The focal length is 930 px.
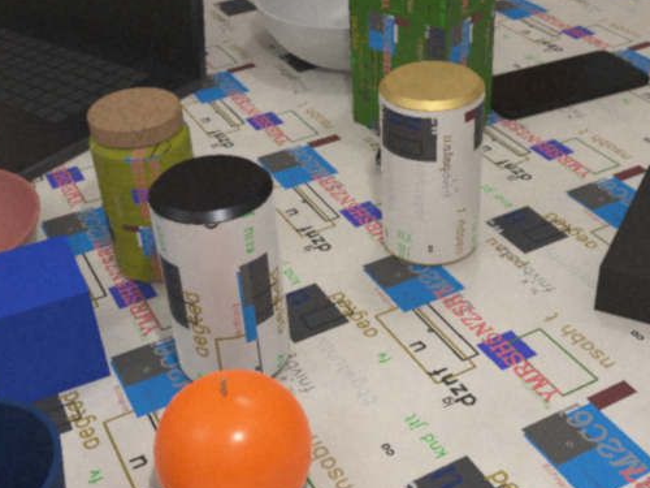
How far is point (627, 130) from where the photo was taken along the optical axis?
0.756 m

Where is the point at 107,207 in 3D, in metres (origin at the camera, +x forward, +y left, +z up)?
(0.595, 0.138, 0.023)

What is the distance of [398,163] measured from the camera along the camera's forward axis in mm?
581

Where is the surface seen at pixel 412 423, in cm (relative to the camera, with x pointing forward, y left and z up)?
(50.4, -4.8, -9.8)

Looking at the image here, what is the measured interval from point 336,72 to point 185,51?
14.2cm

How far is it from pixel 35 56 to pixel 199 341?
51.8 centimetres

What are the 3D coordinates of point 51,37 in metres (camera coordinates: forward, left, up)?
(0.959, 0.280, 0.212)

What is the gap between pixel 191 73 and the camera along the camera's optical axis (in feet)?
2.830

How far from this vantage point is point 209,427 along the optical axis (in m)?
0.420

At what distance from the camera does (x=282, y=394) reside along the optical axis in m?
0.442

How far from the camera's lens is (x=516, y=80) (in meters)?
0.826

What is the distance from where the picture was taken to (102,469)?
492 mm

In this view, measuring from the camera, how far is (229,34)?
97.1 cm

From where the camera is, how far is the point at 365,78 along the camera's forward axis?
2.493 feet
